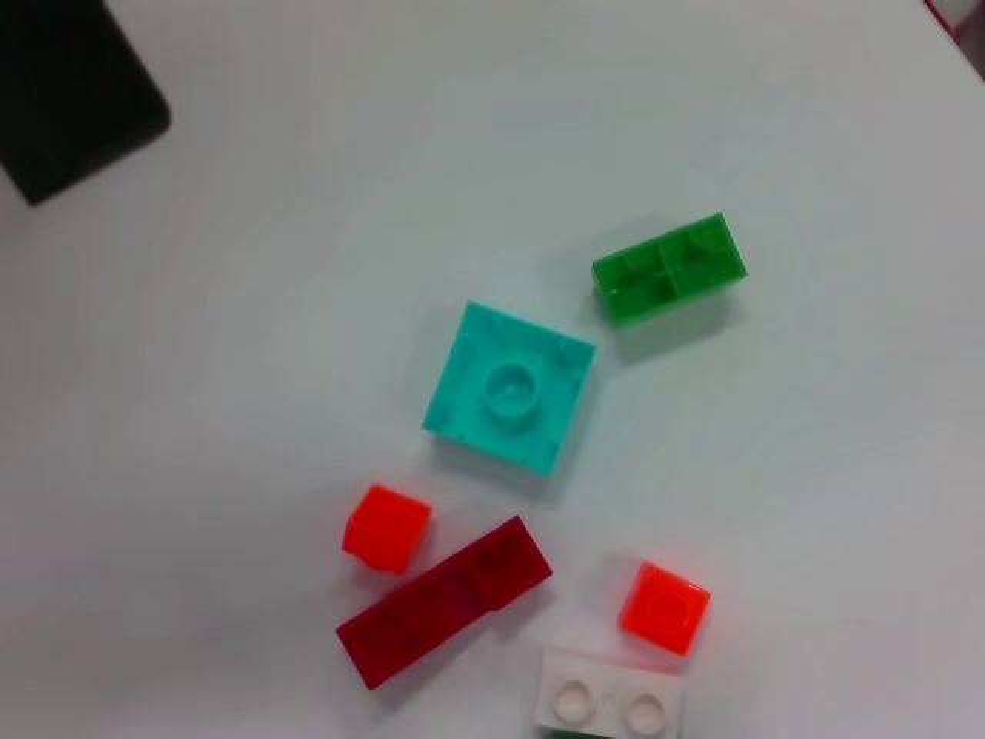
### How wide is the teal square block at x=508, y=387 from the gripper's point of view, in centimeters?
3.2 cm

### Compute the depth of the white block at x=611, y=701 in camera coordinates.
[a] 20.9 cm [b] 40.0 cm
a

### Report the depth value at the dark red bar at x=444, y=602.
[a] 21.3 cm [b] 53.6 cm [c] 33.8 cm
a

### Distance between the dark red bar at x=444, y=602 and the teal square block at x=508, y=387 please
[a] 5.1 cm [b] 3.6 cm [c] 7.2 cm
a

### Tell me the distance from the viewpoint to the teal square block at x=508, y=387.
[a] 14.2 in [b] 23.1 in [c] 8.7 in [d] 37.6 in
c

